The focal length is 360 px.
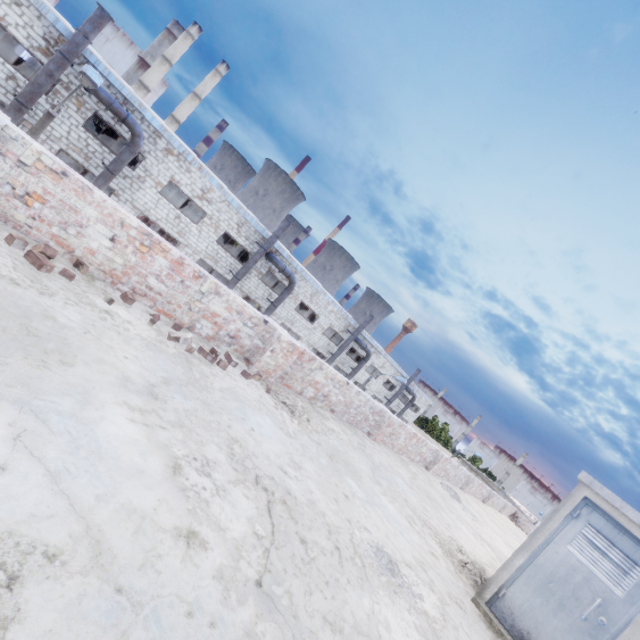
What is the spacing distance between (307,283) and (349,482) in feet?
85.9

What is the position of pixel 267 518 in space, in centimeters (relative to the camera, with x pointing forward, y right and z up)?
(284, -41, -157)

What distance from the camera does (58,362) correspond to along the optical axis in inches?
101

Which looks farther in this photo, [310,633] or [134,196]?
[134,196]

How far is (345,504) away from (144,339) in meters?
2.96

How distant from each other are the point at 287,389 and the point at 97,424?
15.2ft

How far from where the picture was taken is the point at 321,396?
7.54 m

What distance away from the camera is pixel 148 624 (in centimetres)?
154

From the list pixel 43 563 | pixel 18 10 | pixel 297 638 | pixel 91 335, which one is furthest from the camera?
pixel 18 10

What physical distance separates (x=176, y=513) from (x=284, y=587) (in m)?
0.87

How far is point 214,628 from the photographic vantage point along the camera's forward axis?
5.73 ft

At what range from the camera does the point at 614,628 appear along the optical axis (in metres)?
3.95

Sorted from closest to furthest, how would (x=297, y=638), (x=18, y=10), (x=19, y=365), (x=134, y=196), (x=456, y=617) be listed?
1. (x=297, y=638)
2. (x=19, y=365)
3. (x=456, y=617)
4. (x=18, y=10)
5. (x=134, y=196)

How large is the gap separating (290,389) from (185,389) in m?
3.45

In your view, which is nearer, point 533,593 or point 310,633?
point 310,633

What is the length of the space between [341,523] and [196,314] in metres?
3.31

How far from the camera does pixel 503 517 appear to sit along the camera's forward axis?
20295 millimetres

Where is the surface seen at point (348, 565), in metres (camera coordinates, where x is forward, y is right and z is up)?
(3.16, 0.25, -2.18)

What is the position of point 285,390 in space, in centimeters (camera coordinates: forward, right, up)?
(669, -62, -131)

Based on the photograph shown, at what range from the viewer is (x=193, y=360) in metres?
4.47

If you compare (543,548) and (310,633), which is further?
(543,548)

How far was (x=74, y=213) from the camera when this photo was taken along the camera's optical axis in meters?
3.97

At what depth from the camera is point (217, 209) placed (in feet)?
79.2
